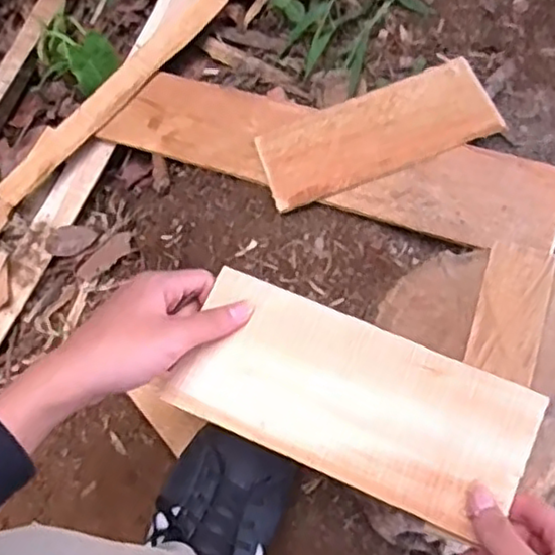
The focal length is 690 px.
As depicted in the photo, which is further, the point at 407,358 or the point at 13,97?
the point at 13,97

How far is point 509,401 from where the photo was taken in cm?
46.4

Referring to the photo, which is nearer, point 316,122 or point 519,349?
point 519,349

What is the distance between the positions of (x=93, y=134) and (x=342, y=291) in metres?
0.38

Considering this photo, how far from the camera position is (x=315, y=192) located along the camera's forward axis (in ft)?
2.31

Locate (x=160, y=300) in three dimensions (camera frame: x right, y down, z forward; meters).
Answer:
(-0.079, 0.016, 0.476)

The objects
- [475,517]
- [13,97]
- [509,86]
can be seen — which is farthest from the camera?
[13,97]

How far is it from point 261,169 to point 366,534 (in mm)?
375

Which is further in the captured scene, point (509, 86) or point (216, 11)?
point (216, 11)

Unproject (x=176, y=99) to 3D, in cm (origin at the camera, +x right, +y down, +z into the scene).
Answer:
(-12.0, -21.3, 82.6)

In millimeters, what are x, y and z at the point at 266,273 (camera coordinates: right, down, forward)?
(-11, -4, 695)

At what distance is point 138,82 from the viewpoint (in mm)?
853

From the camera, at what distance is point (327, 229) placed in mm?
699

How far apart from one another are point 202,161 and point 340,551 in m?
0.43

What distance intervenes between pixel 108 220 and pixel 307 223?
0.899 feet

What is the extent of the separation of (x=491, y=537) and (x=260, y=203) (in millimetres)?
417

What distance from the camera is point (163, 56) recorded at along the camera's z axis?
85.7cm

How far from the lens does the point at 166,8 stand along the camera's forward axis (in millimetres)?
897

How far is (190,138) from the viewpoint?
0.80m

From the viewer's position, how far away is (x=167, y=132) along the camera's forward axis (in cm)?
80.7

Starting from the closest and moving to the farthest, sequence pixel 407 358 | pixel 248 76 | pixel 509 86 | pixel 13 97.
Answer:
pixel 407 358
pixel 509 86
pixel 248 76
pixel 13 97

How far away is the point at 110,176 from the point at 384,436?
1.729 feet

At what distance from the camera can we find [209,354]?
0.50 m
